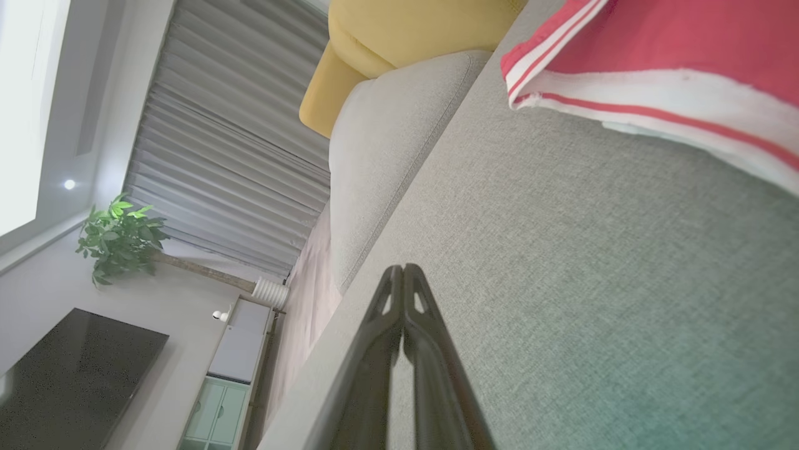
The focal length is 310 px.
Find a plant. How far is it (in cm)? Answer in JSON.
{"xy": [118, 240], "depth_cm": 262.8}
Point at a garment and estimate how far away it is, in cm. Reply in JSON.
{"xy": [661, 55], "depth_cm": 11.3}
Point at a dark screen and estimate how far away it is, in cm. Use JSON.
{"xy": [69, 375], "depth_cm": 187.3}
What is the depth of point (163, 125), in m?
3.010
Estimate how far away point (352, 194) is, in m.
0.719
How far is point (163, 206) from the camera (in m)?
3.350
